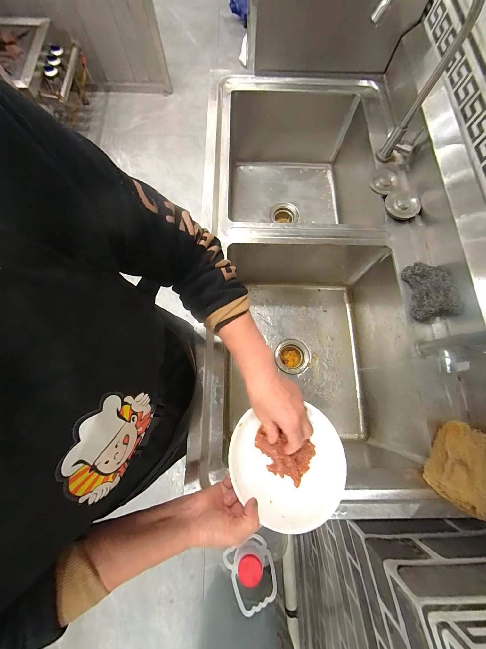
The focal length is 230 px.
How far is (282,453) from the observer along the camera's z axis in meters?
0.341

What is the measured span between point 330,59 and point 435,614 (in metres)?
1.306

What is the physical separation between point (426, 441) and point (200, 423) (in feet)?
1.495

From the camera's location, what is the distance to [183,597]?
39.46 inches

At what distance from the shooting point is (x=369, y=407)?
677 mm

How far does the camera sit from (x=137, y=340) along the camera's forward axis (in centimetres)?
20.0

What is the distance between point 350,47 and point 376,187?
50.2 cm

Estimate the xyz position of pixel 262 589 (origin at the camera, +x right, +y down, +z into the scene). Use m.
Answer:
(0.051, 0.693, 0.598)

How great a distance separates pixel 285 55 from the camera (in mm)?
720

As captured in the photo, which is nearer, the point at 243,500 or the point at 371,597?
the point at 243,500

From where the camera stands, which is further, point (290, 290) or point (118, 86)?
point (118, 86)

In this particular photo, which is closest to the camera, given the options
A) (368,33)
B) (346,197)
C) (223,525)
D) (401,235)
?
(223,525)

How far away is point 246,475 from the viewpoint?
1.140 feet

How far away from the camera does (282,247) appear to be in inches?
22.78

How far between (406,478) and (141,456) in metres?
0.475

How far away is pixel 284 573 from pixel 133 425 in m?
1.272

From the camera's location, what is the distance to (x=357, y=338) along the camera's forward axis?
732 millimetres

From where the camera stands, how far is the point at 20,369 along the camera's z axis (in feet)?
0.445

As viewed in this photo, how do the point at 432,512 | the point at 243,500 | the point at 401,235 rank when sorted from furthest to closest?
the point at 401,235, the point at 432,512, the point at 243,500

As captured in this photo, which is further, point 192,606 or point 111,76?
point 111,76

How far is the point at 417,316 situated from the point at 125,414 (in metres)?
0.589

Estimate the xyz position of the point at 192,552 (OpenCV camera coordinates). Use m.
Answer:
(-0.237, 1.063, 1.068)

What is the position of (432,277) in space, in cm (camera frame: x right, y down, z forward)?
(41.3, -10.3, 49.8)
